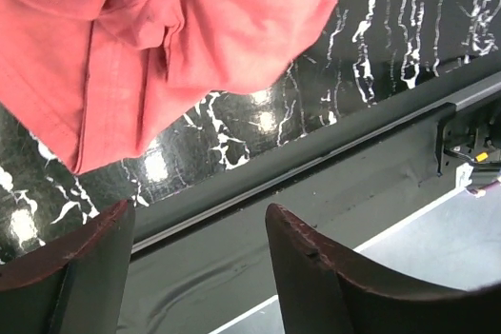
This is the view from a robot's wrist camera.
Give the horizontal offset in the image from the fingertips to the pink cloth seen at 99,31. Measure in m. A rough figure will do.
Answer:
Maybe 0.06 meters to the left.
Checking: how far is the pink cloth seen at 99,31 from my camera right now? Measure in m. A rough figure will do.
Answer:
About 0.23 meters.
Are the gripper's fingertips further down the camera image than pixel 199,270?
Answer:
No.
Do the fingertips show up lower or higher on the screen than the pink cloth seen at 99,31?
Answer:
The fingertips are lower in the image.
